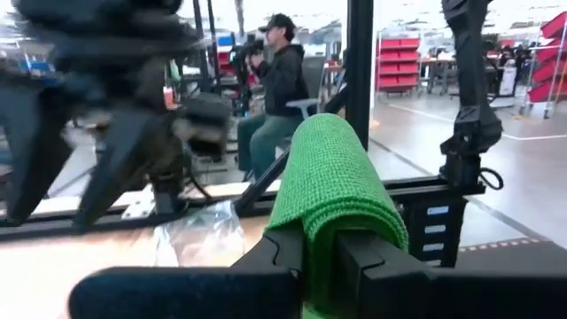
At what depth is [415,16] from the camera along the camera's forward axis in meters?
4.74

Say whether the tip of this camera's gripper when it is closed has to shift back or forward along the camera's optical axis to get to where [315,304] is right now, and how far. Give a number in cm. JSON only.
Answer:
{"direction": "back", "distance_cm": 2.7}

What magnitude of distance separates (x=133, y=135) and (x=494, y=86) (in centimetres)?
586.6

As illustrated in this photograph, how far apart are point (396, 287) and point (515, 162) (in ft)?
11.76

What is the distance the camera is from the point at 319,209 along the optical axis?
0.08 m

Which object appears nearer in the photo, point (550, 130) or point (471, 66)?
point (471, 66)

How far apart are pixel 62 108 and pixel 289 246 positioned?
0.674 ft

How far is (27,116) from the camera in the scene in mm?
173

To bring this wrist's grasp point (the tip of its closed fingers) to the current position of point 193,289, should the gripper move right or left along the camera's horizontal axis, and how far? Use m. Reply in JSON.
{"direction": "left", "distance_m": 0.021}

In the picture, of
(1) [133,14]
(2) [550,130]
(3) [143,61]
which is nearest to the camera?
(1) [133,14]

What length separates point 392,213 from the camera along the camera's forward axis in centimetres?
8.1

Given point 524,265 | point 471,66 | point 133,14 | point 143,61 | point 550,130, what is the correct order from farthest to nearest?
point 550,130
point 524,265
point 471,66
point 143,61
point 133,14

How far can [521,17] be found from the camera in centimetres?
428.6

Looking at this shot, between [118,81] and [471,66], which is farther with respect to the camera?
[471,66]

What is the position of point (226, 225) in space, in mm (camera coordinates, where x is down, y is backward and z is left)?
(107, -484, 99)

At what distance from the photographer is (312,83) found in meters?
2.31

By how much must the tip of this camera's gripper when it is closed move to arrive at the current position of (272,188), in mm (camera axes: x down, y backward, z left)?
(38, -518, 38)

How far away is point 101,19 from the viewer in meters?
0.16

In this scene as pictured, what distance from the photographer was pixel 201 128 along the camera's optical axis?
0.663ft

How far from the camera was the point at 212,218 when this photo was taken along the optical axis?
50.0 cm

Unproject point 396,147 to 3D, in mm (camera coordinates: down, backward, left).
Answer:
(-174, -3458, -1337)

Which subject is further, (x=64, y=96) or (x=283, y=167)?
(x=283, y=167)

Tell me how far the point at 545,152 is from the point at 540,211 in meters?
1.53

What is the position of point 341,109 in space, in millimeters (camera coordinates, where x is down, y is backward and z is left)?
(-95, -521, -101)

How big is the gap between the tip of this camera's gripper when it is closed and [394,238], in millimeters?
36

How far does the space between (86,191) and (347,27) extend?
460 mm

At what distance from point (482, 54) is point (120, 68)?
60.8cm
